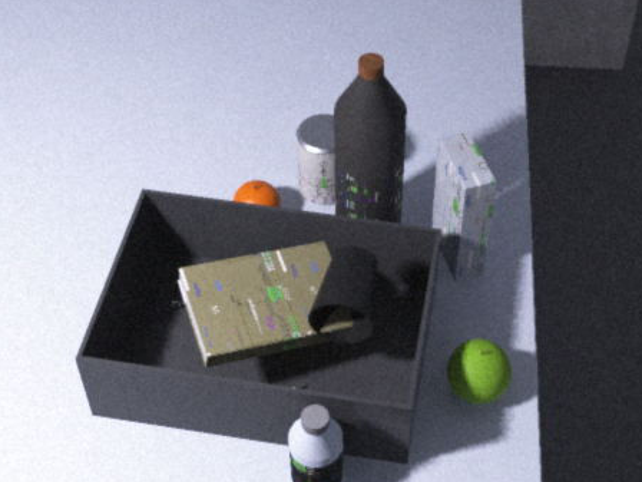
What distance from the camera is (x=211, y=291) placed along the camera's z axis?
1.412 metres

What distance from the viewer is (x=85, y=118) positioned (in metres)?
1.767

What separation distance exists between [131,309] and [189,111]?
376 millimetres

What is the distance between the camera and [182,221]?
154.2cm

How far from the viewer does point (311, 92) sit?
5.888ft

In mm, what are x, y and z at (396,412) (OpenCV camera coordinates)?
(83, 187, 1312)

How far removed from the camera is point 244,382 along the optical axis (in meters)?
1.329

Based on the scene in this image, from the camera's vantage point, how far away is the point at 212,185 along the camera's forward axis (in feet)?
5.505

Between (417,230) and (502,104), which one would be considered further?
(502,104)

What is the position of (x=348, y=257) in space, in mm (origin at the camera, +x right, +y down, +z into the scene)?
(33, 19, 1398)

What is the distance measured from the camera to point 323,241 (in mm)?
1482

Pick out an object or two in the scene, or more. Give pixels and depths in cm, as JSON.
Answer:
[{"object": "book", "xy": [258, 303], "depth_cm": 141.1}, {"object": "bottle", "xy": [370, 145], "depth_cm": 142.1}, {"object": "cup", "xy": [347, 290], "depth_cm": 136.0}, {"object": "box", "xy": [463, 204], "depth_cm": 144.3}]

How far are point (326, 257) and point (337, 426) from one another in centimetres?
24.1

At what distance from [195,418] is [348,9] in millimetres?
796

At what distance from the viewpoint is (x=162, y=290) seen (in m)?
1.559

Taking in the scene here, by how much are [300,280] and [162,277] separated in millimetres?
225
